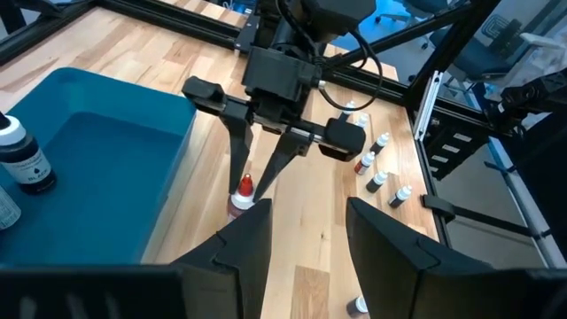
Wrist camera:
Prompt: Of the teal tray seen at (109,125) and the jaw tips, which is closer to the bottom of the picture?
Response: the jaw tips

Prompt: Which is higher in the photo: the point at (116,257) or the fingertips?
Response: the fingertips

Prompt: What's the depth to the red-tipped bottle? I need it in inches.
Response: 11.2 inches

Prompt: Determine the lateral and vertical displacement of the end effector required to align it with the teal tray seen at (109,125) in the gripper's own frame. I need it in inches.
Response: 10.6 inches to the left; 1.4 inches down

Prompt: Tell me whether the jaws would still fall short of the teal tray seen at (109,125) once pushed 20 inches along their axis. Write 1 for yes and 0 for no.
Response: 0

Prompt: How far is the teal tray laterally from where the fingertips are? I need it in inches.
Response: 10.6 inches to the left

